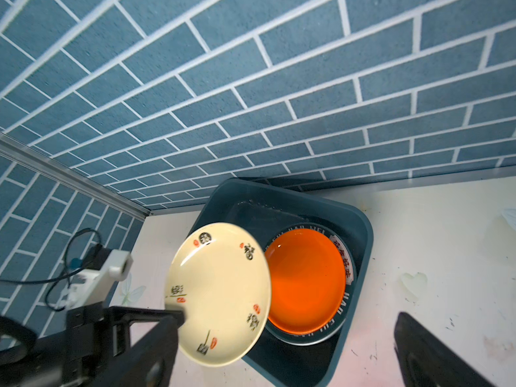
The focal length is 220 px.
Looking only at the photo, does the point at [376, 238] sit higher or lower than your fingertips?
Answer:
higher
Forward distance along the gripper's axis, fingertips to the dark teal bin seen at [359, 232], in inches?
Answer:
9.0
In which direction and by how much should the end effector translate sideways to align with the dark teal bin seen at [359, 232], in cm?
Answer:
right: 12.3
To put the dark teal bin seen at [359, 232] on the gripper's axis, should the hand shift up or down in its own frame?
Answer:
down
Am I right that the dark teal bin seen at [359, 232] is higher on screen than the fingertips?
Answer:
yes
